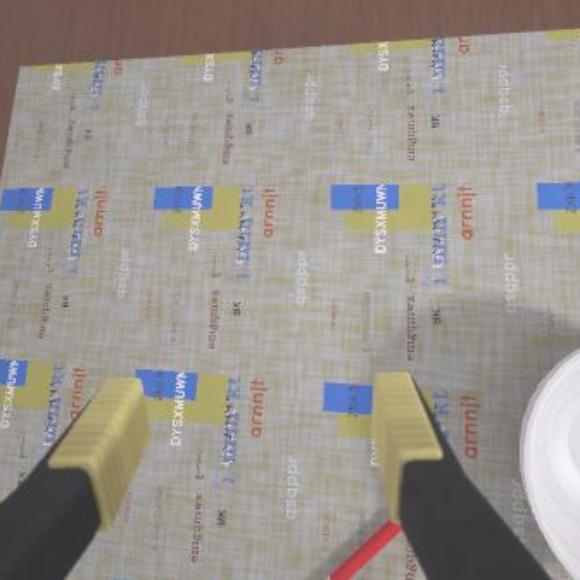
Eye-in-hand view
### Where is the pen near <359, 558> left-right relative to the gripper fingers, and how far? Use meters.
0.054 meters right

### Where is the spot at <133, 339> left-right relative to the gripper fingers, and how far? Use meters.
0.147 meters left

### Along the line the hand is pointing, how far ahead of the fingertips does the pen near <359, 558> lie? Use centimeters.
13.2 centimeters

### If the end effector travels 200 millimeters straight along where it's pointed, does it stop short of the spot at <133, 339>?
yes

